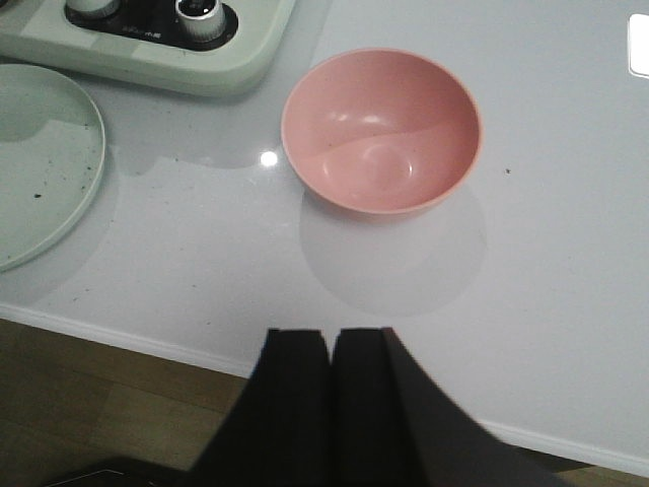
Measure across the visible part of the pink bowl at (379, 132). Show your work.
Actual size: about 13.4 cm
Edge pixels: (282, 131), (480, 131)
Size in the image = 480 - 282 = 198 px
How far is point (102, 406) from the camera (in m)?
1.082
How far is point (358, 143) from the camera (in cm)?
38.5
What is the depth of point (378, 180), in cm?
37.4
